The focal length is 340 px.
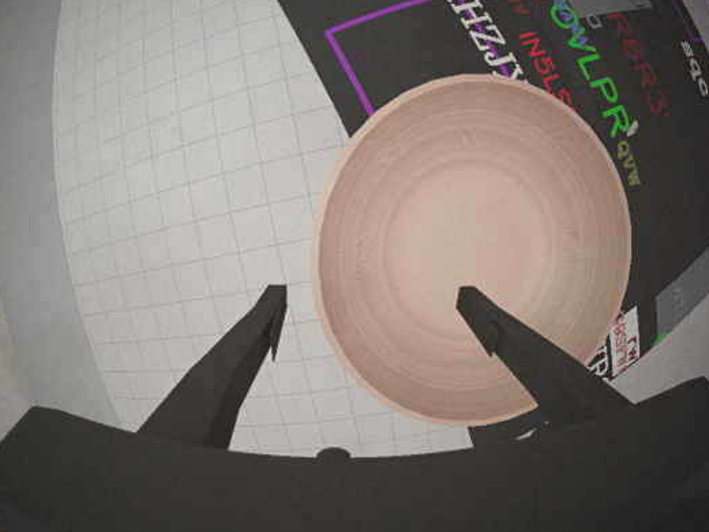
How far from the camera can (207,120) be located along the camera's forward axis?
13.7 cm

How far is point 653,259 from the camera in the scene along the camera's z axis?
148 mm

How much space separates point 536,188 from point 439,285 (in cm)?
6.3

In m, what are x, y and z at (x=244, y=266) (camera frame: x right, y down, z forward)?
(-0.050, 0.001, 0.148)

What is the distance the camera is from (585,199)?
0.12m

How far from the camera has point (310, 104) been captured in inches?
5.37

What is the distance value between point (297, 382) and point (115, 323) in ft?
0.36

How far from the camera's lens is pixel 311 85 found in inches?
5.30

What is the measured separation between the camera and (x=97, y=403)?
1.09 metres

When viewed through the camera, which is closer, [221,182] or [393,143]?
[393,143]

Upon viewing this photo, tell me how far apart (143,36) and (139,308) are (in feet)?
0.50

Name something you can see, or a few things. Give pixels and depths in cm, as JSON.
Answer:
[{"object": "bowl", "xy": [466, 220], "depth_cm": 14.0}]

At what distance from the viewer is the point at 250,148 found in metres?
0.14

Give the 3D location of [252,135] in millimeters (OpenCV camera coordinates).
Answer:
(-45, -59, 138)

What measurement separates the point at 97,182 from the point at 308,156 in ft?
0.40

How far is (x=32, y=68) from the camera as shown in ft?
2.73

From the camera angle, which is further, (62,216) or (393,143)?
(62,216)
